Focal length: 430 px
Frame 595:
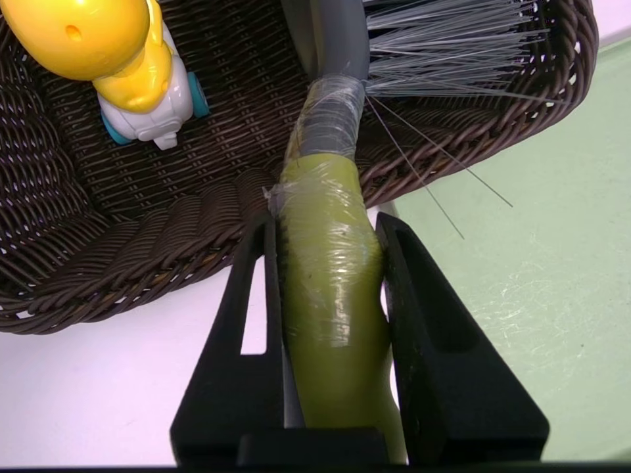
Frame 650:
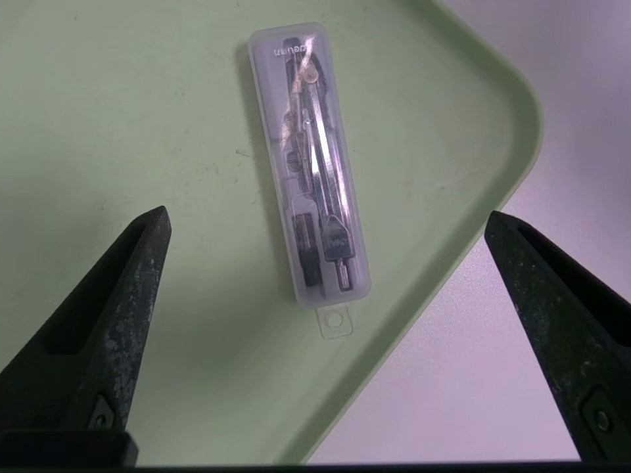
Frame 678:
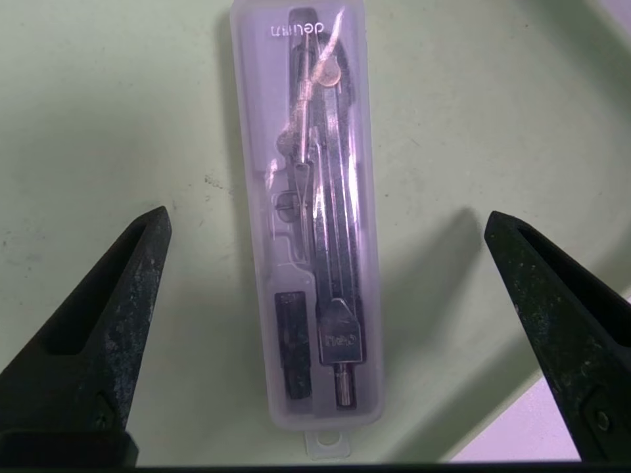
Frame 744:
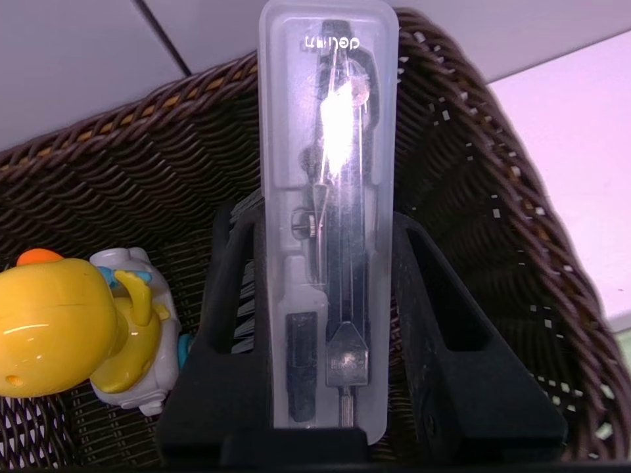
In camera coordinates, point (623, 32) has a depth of 11 in.
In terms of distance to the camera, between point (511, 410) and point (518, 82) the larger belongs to point (518, 82).
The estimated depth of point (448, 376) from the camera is 4 in.
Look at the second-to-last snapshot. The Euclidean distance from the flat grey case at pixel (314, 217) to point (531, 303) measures 2 in.
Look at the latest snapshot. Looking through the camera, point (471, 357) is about 4 in away.
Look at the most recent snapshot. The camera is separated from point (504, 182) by 6 in.
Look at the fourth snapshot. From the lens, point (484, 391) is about 3 in away.
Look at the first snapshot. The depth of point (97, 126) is 10 in.
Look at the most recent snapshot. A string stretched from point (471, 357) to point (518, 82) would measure 10 in.
